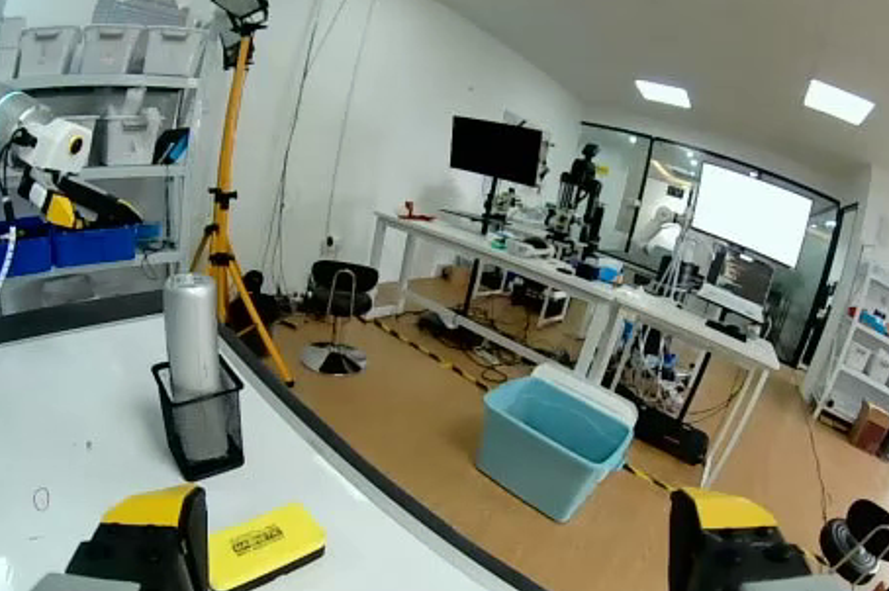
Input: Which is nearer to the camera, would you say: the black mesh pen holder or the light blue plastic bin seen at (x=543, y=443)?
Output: the black mesh pen holder
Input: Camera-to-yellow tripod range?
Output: around 68.9 inches
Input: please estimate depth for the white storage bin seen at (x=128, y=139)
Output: around 51.6 inches
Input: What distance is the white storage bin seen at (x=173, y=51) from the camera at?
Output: around 49.5 inches
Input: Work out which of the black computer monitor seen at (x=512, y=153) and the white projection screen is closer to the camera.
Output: the white projection screen
